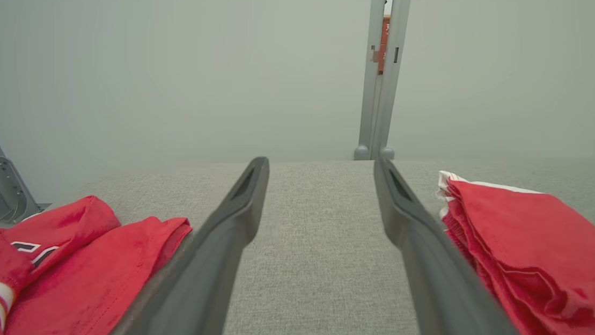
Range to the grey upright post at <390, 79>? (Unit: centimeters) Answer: 60.9 cm
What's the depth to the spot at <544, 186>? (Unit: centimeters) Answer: 32.7 cm
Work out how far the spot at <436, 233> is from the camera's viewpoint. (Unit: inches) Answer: 2.7 in
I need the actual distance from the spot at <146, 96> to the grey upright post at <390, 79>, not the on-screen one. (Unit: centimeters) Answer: 59.9 cm
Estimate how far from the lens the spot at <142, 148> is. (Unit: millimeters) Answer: 726 mm
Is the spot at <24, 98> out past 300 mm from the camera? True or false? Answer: true
